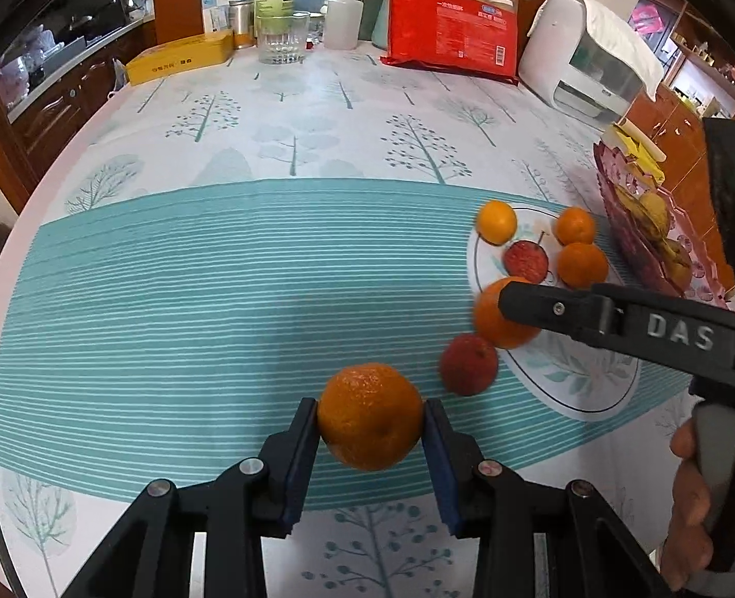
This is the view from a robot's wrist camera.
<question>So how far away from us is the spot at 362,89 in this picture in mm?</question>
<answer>352 millimetres or so.</answer>
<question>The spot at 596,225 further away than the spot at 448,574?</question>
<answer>Yes</answer>
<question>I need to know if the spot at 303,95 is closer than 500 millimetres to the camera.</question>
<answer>Yes</answer>
